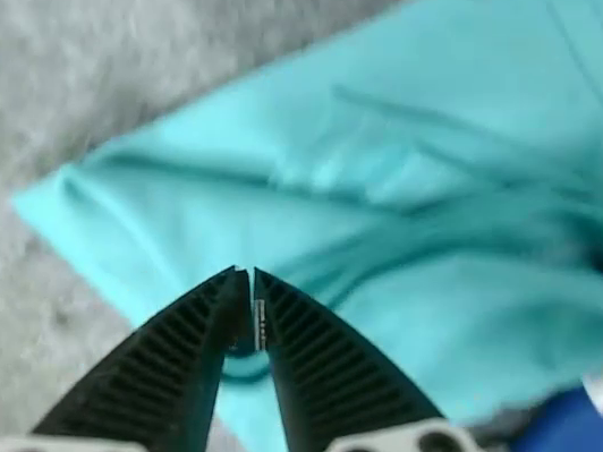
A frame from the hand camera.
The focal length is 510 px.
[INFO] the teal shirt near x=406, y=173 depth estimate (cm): 14.7
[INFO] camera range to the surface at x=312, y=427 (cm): 8.6
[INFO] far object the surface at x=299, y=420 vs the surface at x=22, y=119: surface at x=22, y=119
